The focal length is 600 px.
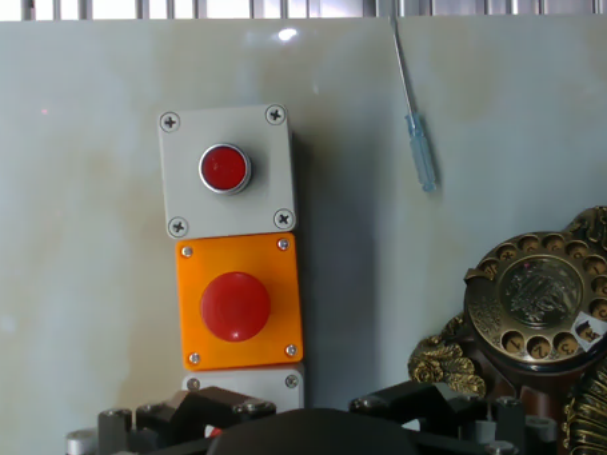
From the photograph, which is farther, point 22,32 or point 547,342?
point 22,32

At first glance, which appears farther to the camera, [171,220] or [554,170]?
[554,170]

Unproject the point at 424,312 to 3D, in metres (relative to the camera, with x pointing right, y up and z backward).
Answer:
(0.085, -0.060, -0.422)

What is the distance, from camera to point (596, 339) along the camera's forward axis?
1.014 ft

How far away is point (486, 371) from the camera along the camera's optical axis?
370 millimetres

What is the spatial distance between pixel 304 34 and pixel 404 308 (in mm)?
205

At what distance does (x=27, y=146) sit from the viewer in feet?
1.39

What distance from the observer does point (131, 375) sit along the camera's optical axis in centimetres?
42.5

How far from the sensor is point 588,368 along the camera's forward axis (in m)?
0.31

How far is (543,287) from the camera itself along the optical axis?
33.6 cm

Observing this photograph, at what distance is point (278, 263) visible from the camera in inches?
14.14

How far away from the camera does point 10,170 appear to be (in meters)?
0.42

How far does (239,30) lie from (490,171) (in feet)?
0.66

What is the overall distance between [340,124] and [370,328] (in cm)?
14.5

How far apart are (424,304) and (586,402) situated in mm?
130

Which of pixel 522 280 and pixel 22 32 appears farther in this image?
pixel 22 32

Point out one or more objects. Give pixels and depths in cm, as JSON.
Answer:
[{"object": "thin blue-handled screwdriver", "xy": [416, 128], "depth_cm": 41.8}]

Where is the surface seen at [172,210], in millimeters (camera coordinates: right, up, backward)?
(-73, 10, -341)
